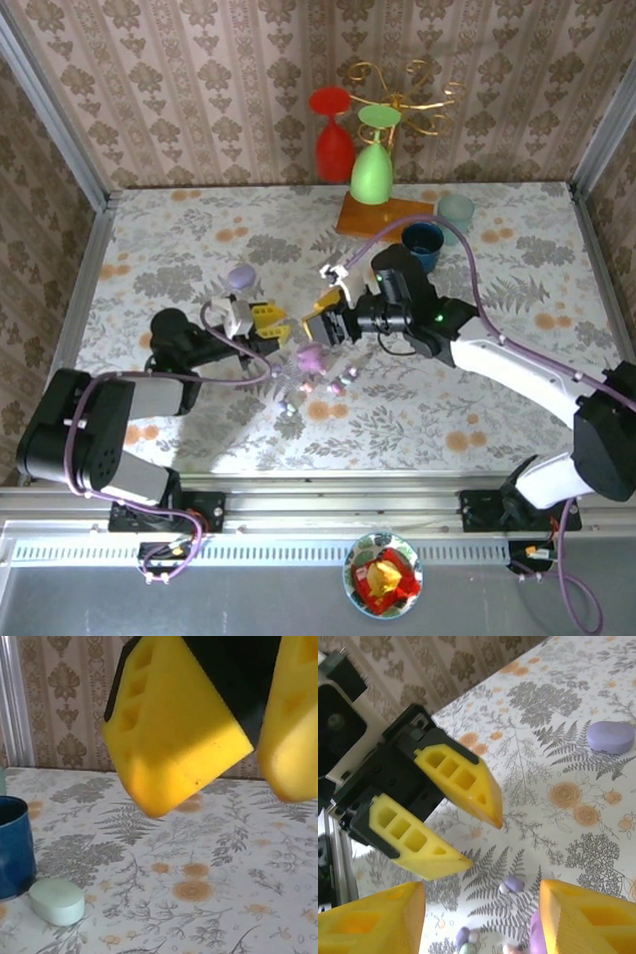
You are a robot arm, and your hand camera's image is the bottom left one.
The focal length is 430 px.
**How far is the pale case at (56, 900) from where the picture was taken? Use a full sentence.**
From the viewpoint of this photo, the pale case at (56, 900) is 39.3 centimetres away.

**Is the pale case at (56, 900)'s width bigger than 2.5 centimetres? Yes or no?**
yes

